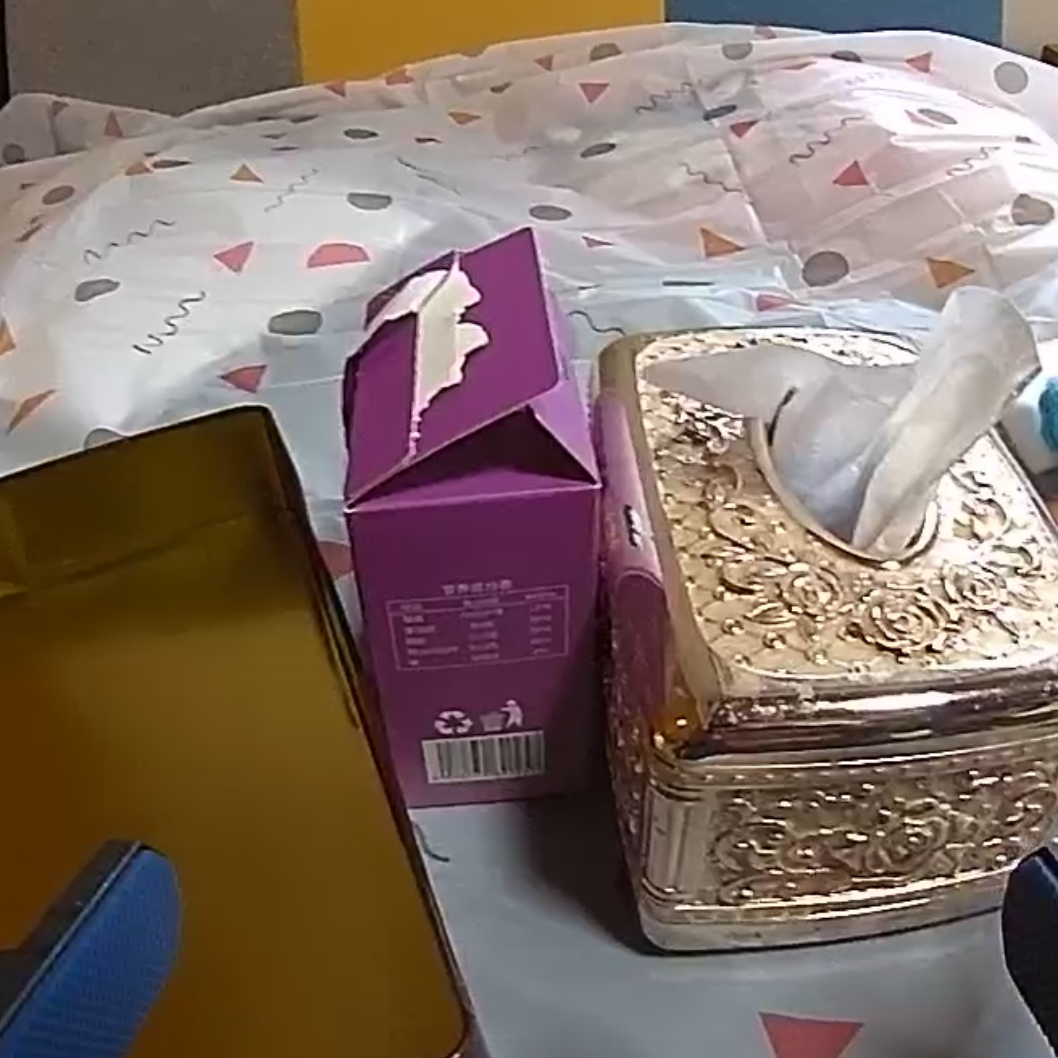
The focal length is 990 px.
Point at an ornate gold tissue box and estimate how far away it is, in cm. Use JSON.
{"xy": [841, 671], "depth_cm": 20.5}
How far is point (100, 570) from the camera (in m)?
0.383
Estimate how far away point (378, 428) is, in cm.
23.4
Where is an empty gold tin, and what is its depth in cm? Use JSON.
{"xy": [18, 768], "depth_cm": 30.5}
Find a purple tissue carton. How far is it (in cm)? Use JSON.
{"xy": [478, 542], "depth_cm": 23.2}
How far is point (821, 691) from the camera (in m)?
0.202
